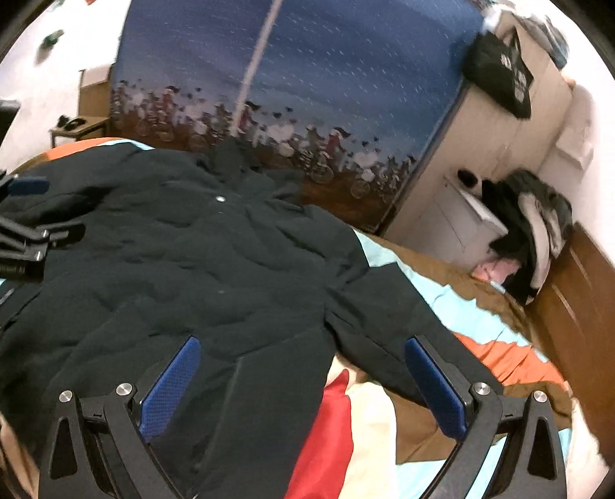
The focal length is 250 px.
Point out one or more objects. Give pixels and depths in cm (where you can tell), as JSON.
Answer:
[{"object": "patchwork cover", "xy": [366, 440], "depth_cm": 24.0}, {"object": "wooden headboard", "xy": [584, 308]}]

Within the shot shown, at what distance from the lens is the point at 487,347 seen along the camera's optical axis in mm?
429

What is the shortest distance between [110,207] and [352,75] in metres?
0.879

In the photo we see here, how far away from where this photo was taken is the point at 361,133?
2.926 ft

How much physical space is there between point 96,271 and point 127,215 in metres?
0.137

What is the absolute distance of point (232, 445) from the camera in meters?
0.173

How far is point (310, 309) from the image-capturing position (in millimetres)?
347

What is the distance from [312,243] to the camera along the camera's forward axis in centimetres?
42.9

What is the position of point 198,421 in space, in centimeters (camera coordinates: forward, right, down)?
(17.3, -10.4, 16.2)

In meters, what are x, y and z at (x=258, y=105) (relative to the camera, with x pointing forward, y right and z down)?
(0.810, -0.183, -0.558)

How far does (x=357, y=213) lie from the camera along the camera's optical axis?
116.0 centimetres

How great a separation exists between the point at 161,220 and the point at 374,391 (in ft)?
1.457

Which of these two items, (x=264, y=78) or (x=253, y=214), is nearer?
(x=253, y=214)

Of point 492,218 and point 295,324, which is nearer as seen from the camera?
point 295,324

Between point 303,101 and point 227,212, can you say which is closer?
point 227,212

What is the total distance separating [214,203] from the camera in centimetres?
43.6

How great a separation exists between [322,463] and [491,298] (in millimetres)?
715

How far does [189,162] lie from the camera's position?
1.508 feet
